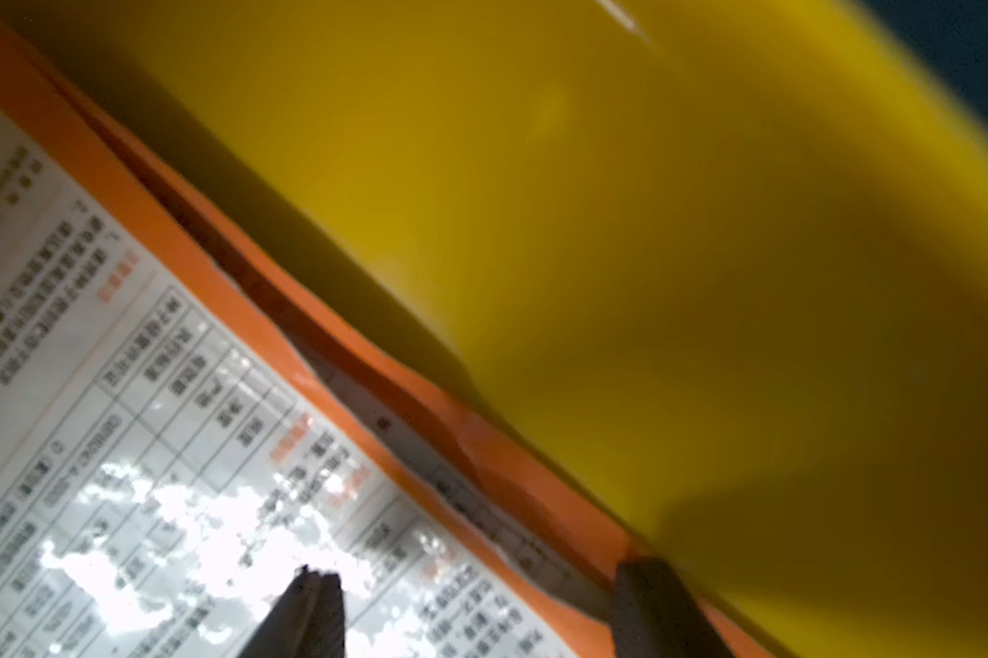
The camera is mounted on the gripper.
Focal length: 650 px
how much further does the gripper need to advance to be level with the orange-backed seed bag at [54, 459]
2.0 cm
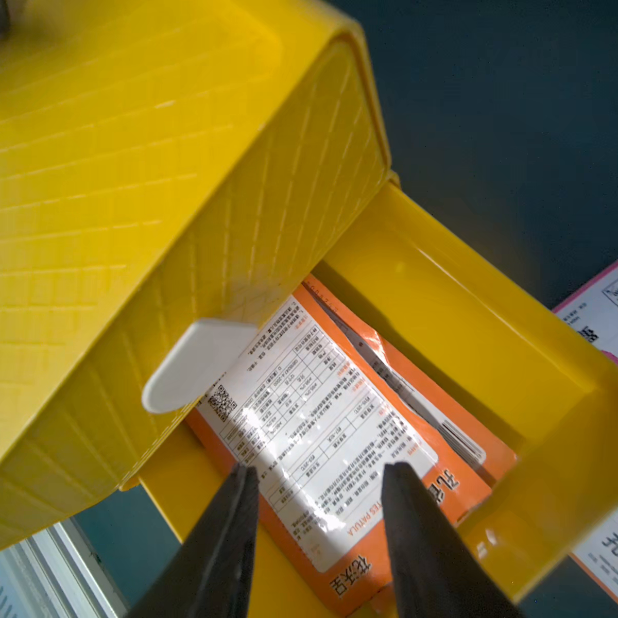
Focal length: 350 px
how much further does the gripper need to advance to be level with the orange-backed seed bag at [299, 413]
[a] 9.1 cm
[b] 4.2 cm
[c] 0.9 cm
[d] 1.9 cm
a
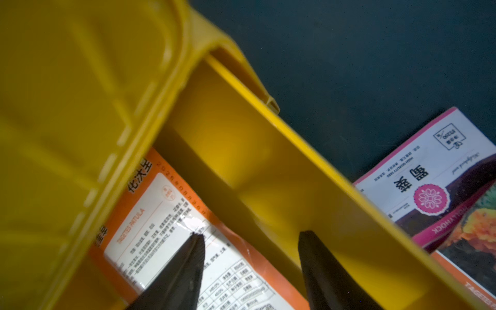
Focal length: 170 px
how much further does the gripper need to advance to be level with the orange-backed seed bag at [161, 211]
1.5 cm
